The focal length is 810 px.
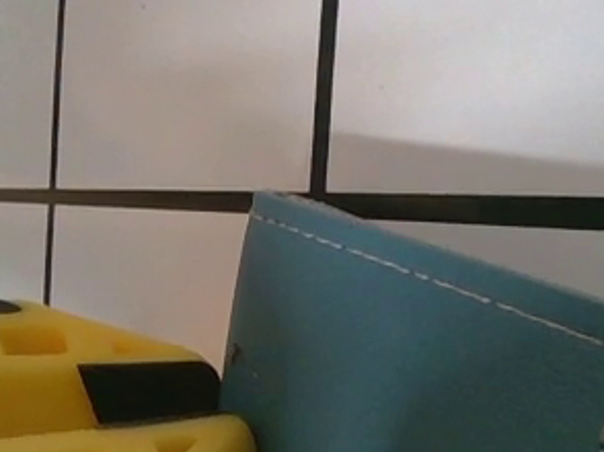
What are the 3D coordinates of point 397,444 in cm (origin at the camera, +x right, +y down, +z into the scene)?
(1.1, 2.5, 9.1)

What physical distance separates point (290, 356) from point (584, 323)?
0.148ft

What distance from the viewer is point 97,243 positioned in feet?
0.620

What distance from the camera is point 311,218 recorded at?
107 mm

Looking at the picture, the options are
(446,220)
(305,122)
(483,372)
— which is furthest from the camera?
(305,122)

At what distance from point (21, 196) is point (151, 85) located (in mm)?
69

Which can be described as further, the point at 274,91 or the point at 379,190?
the point at 274,91

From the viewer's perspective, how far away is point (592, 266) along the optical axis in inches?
3.78

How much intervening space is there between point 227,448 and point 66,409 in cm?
2.8

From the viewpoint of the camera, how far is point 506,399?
3.13 inches

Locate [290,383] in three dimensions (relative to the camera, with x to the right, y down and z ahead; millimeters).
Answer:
(-1, 21, 108)

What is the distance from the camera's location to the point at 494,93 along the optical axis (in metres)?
0.108

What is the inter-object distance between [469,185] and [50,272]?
5.16 inches

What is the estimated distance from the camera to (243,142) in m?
0.149

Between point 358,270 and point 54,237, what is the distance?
0.128 metres

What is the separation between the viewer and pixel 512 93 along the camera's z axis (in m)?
0.106

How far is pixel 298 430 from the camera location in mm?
106

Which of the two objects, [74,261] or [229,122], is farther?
[74,261]

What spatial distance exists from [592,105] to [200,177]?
0.082m

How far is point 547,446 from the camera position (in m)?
0.076

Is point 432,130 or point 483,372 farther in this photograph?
point 432,130

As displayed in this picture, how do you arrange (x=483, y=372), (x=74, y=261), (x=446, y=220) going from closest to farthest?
(x=483, y=372)
(x=446, y=220)
(x=74, y=261)

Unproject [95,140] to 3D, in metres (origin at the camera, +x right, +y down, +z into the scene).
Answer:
(-0.048, -0.020, 0.192)
